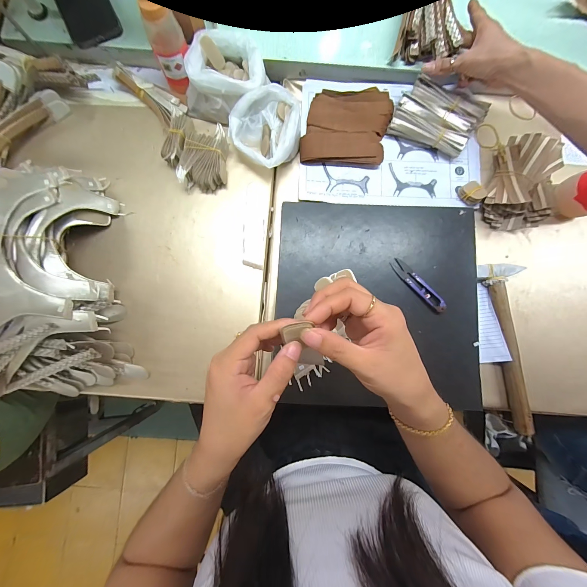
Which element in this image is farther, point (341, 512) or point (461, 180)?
point (461, 180)

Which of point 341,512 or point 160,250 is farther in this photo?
point 160,250

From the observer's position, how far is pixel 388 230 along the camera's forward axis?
40.3 cm

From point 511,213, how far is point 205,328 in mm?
511

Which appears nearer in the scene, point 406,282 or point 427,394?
point 427,394

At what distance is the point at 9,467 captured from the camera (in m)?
0.55

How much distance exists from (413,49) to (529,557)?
2.067ft

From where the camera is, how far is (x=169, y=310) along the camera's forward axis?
0.40 m

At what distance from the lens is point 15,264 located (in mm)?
326

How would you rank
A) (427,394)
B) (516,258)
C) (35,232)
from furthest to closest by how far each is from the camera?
(516,258), (35,232), (427,394)

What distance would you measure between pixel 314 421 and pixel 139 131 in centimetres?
56.4

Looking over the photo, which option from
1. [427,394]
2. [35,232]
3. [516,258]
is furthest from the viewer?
[516,258]

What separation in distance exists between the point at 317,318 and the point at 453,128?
0.43 m

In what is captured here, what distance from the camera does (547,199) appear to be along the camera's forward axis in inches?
15.71

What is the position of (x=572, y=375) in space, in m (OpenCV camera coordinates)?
(0.442, 0.129, 0.411)

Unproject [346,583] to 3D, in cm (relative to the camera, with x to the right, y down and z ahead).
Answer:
(3.6, 19.7, 17.6)

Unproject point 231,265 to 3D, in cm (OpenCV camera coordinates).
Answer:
(-9.9, -4.5, 41.3)

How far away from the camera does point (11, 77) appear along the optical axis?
1.243 feet

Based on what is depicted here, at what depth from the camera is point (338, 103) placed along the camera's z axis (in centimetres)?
41.7

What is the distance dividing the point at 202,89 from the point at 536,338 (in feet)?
2.13

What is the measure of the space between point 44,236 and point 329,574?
0.48 m

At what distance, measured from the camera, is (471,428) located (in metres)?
0.87

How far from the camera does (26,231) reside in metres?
0.34
